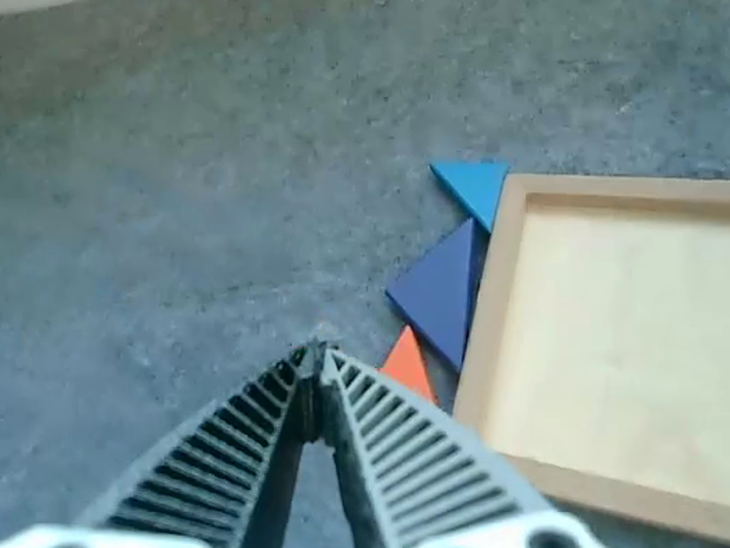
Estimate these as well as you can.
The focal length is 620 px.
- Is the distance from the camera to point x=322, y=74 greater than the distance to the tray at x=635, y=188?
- Yes.
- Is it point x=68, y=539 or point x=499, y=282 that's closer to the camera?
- The closer one is point x=68, y=539.
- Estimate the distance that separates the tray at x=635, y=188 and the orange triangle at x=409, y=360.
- About 11.0 cm, straight-line.
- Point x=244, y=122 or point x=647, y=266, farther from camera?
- Farther: point x=244, y=122
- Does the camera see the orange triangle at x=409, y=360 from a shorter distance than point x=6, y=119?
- Yes.
